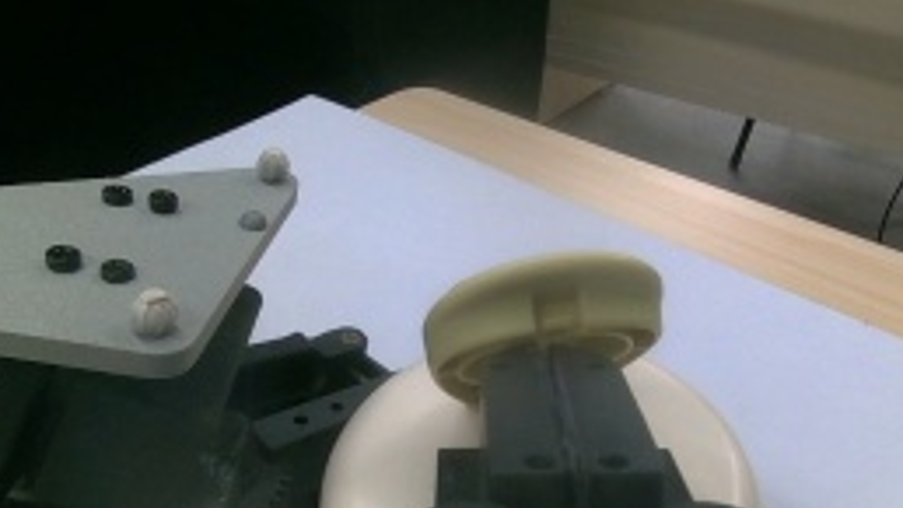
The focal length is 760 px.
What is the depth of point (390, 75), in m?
1.002
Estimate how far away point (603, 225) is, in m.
0.400
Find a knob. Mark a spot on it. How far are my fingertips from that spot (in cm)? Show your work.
Where the fingertips would meet: pixel (535, 404), depth ≈ 11.2 cm
Knob: pixel (544, 317), depth ≈ 11.0 cm
Ahead = object depth − fingertip depth = 11.0 − 11.2 = -0.2 cm
Right of the fingertips ≈ 0.1 cm
Down from the fingertips ≈ -1.3 cm
Total distance = √(ahead² + right² + down²) = √((-0.2)² + 0.1² + (-1.3)²) = 1.3 cm
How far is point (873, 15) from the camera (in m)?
1.214
